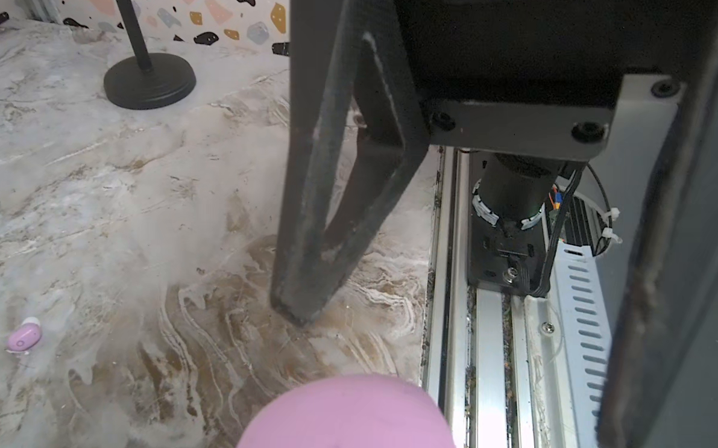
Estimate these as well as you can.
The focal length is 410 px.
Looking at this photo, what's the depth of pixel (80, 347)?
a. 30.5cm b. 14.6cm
a
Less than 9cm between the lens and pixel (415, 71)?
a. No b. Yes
a
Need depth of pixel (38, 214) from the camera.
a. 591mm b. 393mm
b
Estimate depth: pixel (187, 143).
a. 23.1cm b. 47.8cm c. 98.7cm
b
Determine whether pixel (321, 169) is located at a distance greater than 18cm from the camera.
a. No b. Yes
a
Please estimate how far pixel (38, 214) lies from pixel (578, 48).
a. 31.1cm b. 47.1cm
b
